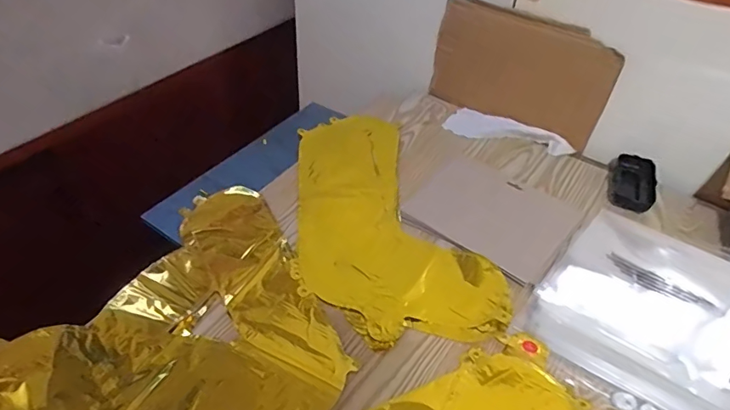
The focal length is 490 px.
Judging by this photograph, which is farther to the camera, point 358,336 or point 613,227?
point 613,227

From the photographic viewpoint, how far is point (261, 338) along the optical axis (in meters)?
0.52

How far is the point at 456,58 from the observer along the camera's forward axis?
0.87 m

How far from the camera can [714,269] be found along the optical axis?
0.63m

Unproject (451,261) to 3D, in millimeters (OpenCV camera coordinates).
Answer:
(109, 73, 629)

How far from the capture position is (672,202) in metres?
0.76

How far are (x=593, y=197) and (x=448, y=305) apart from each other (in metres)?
0.32

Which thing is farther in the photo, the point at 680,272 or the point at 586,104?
the point at 586,104

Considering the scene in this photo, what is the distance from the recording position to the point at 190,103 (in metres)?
0.99

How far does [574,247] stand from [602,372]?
0.17 m

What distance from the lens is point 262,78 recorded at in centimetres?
109.4

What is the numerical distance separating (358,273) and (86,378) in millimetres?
325

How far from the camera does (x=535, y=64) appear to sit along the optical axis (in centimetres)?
79.8

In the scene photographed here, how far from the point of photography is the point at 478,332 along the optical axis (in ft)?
1.82

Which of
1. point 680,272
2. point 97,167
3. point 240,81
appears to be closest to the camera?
point 680,272

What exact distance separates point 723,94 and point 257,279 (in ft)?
2.69

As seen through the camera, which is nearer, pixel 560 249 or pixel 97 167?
pixel 560 249

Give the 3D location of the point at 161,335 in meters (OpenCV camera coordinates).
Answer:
(-0.228, 0.147, 0.521)

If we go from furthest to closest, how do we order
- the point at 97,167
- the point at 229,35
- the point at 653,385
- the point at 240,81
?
the point at 229,35 → the point at 240,81 → the point at 97,167 → the point at 653,385

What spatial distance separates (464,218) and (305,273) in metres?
0.25

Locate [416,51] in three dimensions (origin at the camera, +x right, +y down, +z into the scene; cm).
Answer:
(13.3, -40.5, 132.0)

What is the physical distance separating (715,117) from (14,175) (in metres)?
1.19

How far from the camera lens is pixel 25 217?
33.35 inches
